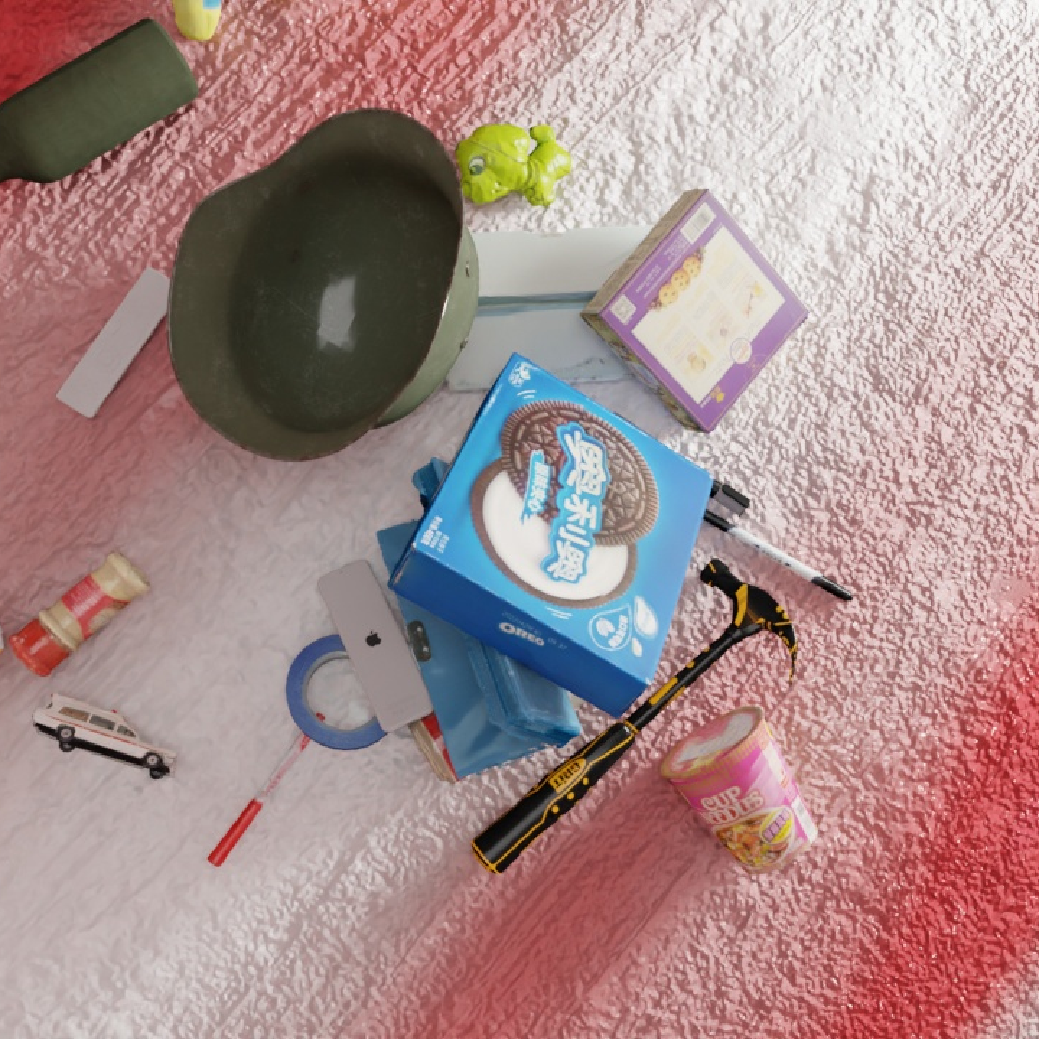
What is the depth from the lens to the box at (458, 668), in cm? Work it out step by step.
Edge pixels: (417, 469), (515, 760)
True span parallel to the image plane: about 23.7 cm
Apparent span = sqrt((515 - 417)^2 + (760 - 469)^2) = 307 px
Focal length: about 1320 px
Distance = focal length * true span / apparent span = 1320 * 23.7 / 307 = 101.9 cm
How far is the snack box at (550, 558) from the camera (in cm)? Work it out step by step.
Edge pixels: (441, 481), (675, 614)
True span parallel to the image plane: about 20.3 cm
Apparent span = sqrt((675 - 441)^2 + (614 - 481)^2) = 269 px
Distance = focal length * true span / apparent span = 1320 * 20.3 / 269 = 99.6 cm
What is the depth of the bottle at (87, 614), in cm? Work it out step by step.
Edge pixels: (22, 663), (135, 567)
True span parallel to the image plane: about 11.6 cm
Apparent span = sqrt((135 - 22)^2 + (663 - 567)^2) = 148 px
Distance = focal length * true span / apparent span = 1320 * 11.6 / 148 = 103.5 cm
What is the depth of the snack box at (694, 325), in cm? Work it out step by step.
Edge pixels: (754, 244), (635, 375)
True span parallel to the image plane: about 14.7 cm
Apparent span = sqrt((754 - 635)^2 + (375 - 244)^2) = 177 px
Distance = focal length * true span / apparent span = 1320 * 14.7 / 177 = 109.6 cm
